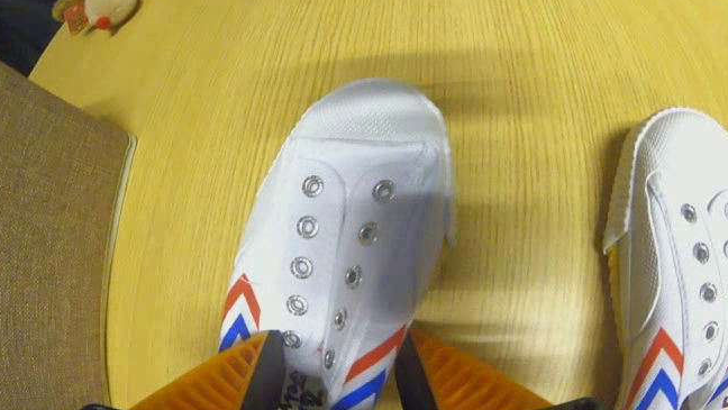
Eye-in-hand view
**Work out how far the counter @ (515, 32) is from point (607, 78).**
Roughly 6.7cm.

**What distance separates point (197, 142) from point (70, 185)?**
Estimated: 10.1cm.

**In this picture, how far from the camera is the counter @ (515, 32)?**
19.6cm, roughly.

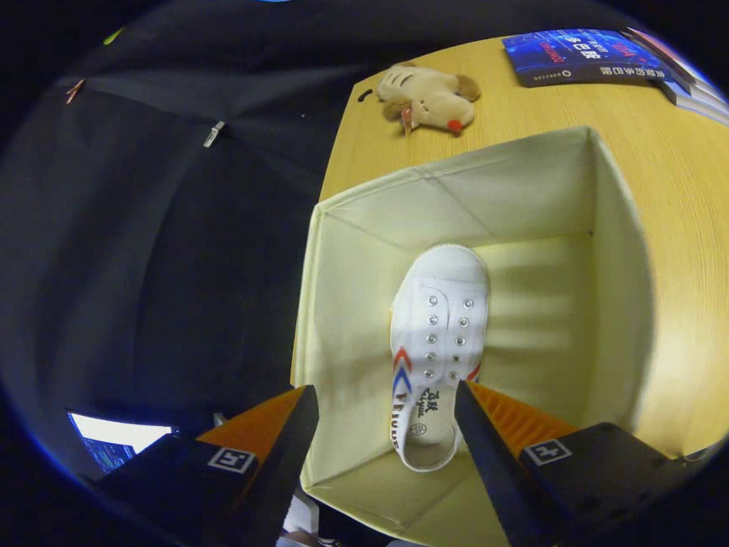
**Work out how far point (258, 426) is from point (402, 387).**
Roughly 15.1cm.

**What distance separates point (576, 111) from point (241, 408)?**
Estimated: 110.5cm.

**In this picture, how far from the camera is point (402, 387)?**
22.1cm, roughly.

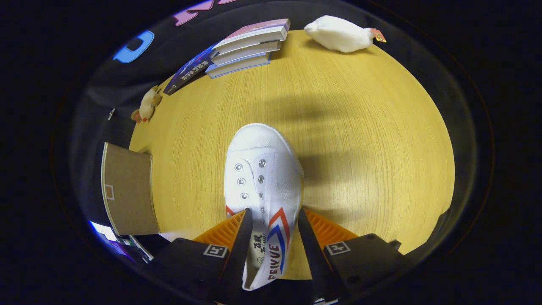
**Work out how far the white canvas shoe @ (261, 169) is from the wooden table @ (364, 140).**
Roughly 13.5cm.

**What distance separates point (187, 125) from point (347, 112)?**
Estimated: 31.8cm.

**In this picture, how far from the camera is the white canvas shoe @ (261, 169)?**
13.4cm, roughly.

